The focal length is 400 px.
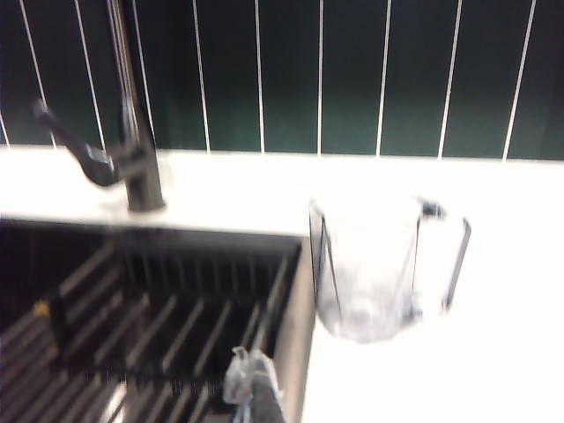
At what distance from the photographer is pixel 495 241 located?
427mm

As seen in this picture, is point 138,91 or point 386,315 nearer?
point 386,315

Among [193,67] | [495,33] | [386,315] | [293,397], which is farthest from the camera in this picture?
[193,67]

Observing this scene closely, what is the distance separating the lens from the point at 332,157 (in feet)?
1.757

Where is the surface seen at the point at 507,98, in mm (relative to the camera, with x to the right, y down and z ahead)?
(263, -134, 482)

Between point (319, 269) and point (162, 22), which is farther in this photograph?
point (162, 22)

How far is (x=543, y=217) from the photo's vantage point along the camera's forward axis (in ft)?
1.578

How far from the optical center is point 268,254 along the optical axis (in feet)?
1.325

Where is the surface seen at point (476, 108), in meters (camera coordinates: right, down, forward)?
(0.231, -0.124, 0.491)

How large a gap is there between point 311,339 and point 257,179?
0.305 m

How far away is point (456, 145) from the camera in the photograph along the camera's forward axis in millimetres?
510

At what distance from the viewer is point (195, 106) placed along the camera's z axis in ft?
1.764

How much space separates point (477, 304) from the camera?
327 mm

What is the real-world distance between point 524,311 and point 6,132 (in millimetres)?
689

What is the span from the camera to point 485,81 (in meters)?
0.479

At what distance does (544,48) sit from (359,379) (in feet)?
1.423

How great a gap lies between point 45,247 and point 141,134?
171 mm

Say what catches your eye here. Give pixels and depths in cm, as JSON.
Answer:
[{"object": "mug", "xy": [380, 269], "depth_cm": 25.3}]
